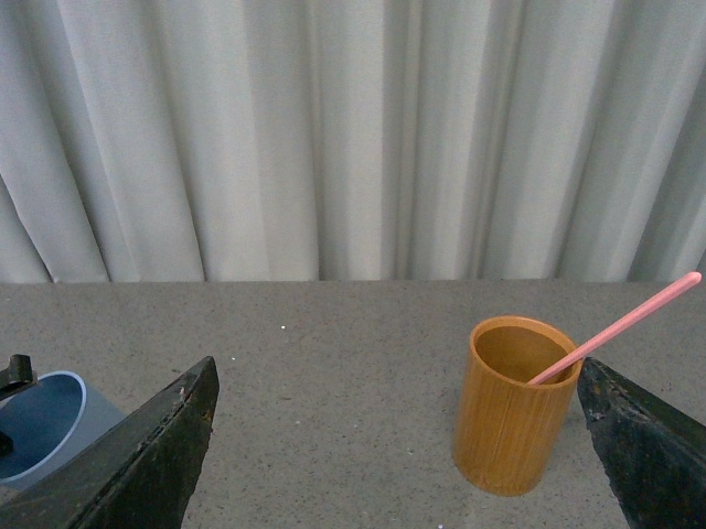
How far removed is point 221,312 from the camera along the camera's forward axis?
590 millimetres

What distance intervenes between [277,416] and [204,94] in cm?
39.3

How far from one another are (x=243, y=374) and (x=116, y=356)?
0.525 ft

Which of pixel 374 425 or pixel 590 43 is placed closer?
pixel 374 425

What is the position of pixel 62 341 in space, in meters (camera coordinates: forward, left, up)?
(0.539, 0.361, -0.089)

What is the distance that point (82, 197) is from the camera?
2.007 ft

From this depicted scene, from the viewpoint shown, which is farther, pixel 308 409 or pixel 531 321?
pixel 308 409

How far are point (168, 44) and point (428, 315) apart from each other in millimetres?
467

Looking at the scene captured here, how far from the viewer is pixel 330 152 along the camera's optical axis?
60.3 cm

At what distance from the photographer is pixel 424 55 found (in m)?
0.56

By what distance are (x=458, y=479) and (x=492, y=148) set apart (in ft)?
1.45

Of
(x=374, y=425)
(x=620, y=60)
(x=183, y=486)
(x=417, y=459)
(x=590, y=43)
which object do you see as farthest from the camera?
(x=620, y=60)

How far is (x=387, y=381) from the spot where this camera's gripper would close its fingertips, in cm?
39.4

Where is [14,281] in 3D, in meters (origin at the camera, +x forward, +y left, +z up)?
(0.651, 0.507, -0.018)

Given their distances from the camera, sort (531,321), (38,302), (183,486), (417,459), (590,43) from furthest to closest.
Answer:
1. (38,302)
2. (590,43)
3. (417,459)
4. (531,321)
5. (183,486)

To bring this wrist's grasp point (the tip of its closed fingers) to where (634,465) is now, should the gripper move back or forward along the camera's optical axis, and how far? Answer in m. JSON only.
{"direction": "back", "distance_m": 0.018}

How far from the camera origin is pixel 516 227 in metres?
0.66

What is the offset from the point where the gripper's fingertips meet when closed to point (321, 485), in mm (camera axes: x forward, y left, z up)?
(275, 35, -163)

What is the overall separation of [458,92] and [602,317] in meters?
0.35

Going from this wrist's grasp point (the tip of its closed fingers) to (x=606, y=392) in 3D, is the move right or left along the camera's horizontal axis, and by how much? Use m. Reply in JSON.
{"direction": "right", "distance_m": 0.044}

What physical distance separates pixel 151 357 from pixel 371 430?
0.901ft

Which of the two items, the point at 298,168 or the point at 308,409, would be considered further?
the point at 298,168

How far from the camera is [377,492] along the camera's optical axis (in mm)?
370

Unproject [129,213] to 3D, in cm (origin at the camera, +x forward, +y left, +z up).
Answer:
(58.9, 30.2, 7.6)

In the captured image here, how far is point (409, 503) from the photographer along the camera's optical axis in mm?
363

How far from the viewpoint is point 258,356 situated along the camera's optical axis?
1.689 feet

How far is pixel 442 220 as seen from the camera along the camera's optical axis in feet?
2.09
